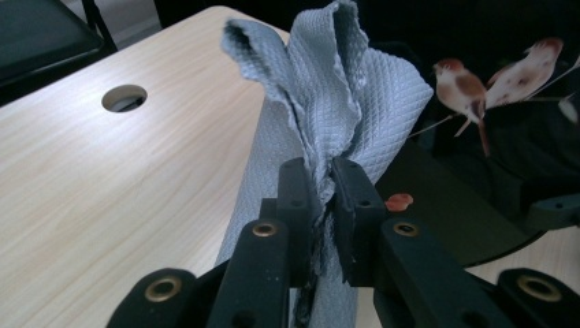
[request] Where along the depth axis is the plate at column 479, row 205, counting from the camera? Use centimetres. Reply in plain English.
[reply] About 19.0 cm.
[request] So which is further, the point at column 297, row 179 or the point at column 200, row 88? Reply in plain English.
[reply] That would be the point at column 200, row 88.
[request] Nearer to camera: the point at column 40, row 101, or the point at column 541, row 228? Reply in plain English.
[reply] Going with the point at column 541, row 228.
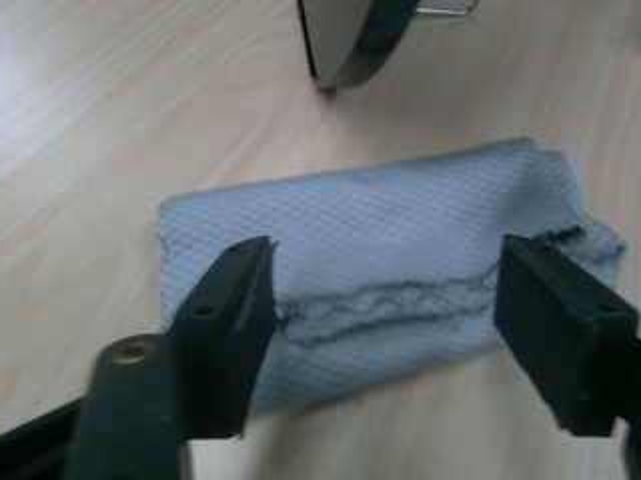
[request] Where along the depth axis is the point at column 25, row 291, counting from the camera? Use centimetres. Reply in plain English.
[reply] About 13.6 cm.
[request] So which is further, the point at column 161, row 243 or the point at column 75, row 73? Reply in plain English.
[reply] That would be the point at column 75, row 73.
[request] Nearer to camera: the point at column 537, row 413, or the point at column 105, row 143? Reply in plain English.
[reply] Going with the point at column 537, row 413.
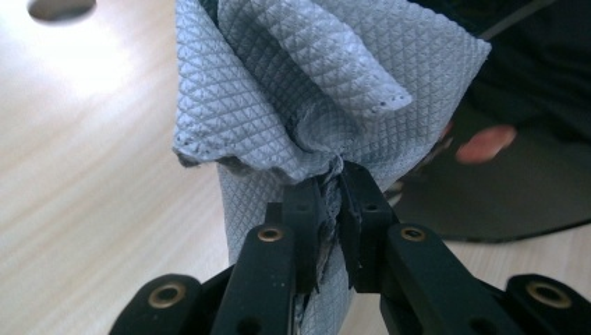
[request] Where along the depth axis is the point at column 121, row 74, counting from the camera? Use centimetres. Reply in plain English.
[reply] About 21.7 cm.
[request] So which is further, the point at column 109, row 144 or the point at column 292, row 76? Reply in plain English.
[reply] That would be the point at column 109, row 144.
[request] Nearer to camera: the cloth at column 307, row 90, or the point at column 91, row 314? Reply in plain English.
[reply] Going with the cloth at column 307, row 90.
